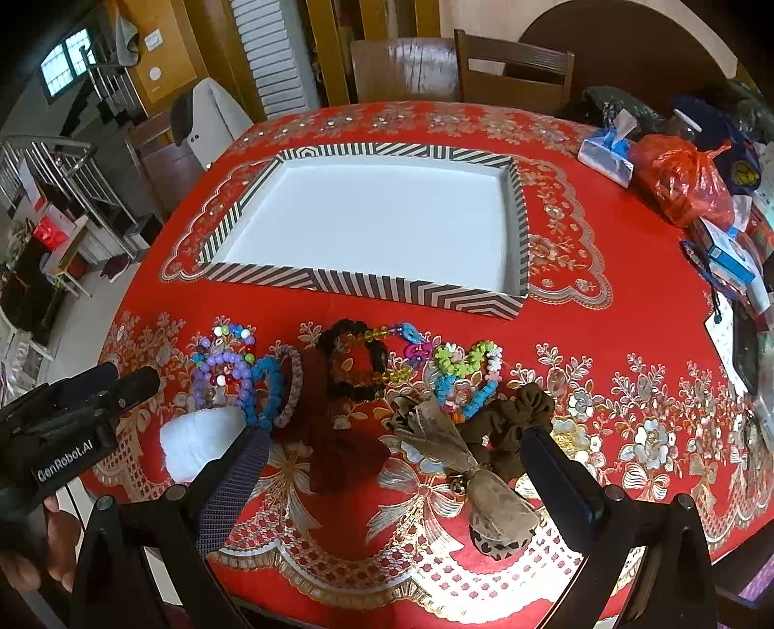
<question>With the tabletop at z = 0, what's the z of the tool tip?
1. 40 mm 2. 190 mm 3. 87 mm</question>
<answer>3.</answer>
